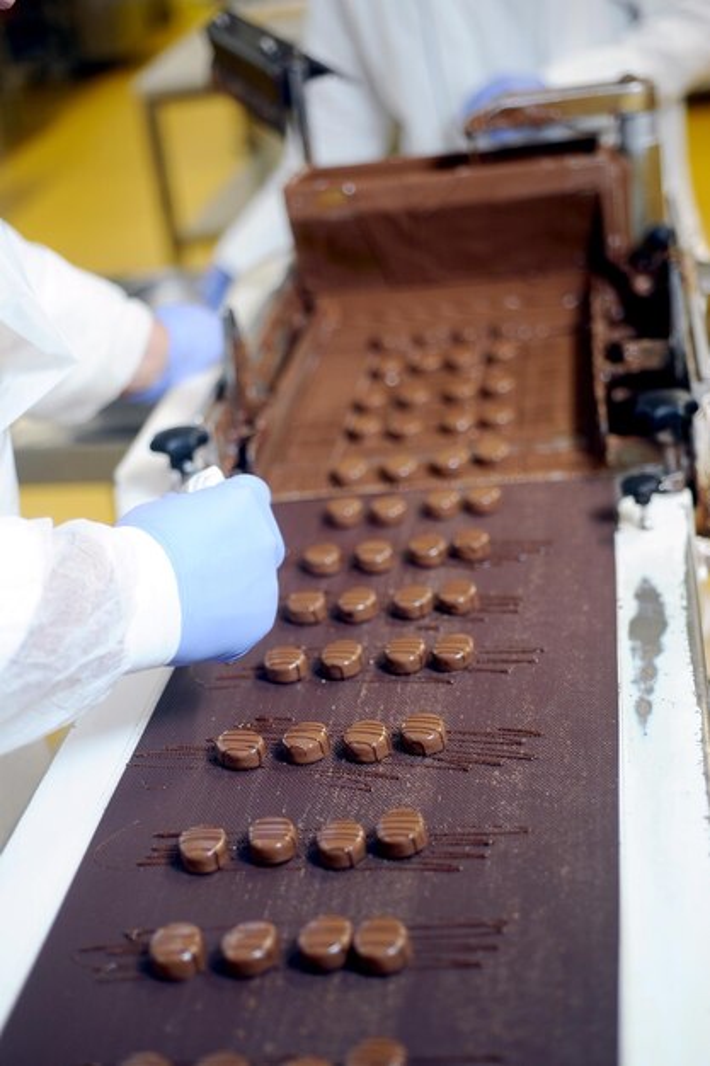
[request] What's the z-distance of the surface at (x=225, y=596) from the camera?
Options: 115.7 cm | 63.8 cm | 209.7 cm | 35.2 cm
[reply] 115.7 cm
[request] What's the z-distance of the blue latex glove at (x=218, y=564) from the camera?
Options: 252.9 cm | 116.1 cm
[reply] 116.1 cm
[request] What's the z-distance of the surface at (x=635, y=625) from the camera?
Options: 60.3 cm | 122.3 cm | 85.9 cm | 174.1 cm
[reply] 122.3 cm
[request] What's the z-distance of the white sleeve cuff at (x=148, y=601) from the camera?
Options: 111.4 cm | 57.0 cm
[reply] 111.4 cm
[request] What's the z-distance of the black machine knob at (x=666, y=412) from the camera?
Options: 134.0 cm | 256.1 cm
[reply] 134.0 cm
